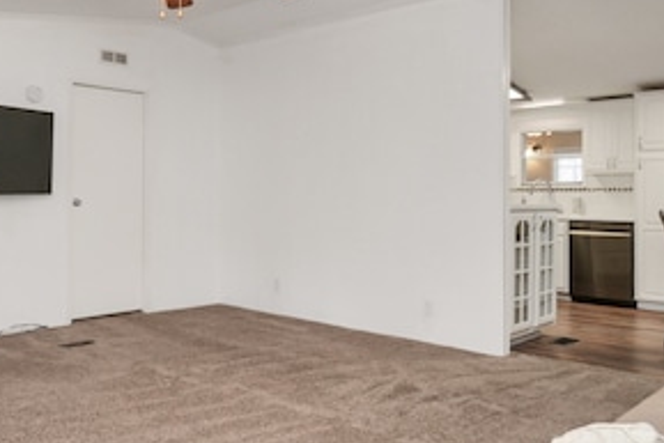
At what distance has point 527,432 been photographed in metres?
3.10

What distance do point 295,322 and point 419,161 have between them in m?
1.76

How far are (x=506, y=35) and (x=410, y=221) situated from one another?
59.0 inches

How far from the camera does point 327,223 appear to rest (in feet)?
18.4

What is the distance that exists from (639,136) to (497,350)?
3.37m

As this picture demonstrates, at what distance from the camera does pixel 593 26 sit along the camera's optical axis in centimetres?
522

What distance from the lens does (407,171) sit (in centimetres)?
502

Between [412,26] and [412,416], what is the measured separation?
9.65 ft

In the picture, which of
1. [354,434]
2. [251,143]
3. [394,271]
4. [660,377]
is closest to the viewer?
[354,434]

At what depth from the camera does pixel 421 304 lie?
4964mm

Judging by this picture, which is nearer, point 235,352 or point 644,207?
point 235,352

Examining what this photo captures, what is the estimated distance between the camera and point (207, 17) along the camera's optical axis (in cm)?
556

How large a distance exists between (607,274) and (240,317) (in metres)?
3.78

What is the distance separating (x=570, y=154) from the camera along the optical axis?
7691mm

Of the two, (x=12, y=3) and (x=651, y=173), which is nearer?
(x=12, y=3)

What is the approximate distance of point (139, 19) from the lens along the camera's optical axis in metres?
5.52

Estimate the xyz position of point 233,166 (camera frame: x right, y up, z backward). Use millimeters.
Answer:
(-989, 552, -6435)

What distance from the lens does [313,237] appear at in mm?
5701

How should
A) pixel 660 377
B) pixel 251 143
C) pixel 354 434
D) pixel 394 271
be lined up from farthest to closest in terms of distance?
pixel 251 143 > pixel 394 271 > pixel 660 377 > pixel 354 434

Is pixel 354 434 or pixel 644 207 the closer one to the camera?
pixel 354 434

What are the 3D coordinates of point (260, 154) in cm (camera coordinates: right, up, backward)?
(-68, 63, -614)

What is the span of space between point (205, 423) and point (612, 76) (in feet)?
16.8

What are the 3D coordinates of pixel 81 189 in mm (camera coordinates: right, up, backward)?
(-2157, 280, -5517)
